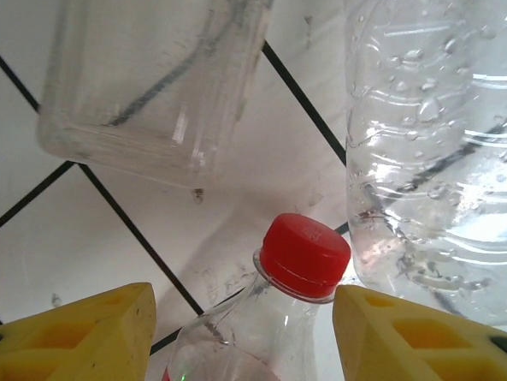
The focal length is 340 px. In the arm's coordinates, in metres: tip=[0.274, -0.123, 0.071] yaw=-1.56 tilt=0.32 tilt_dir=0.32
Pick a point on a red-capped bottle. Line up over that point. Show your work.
Red-capped bottle: pixel (304, 257)
Where the gripper would land: (256, 229)
Offset right in the picture ≈ 0.018 m
Offset up in the picture ≈ 0.007 m (measured in the arm's xy plane; from this camera angle, the point appears below the landing spot)
Picture right, in the arm's axes = (cos(yaw), sin(yaw)) = (cos(-1.56), sin(-1.56)) = (0.011, -1.000)
Picture up, in the arm's axes = (-sin(yaw), cos(yaw)) = (1.000, 0.011)
Move = offset right * picture right + offset up * picture up = 0.018 * (0.011, -1.000) + 0.007 * (1.000, 0.011) = (0.007, -0.018) m
Goal = tip + move = (0.274, -0.123) + (0.007, -0.018) = (0.281, -0.141) m
Length of the move = sqrt(0.007^2 + (-0.018)^2) = 0.019 m
Lined up already (within 0.02 m)? 0.019 < 0.02, so yes
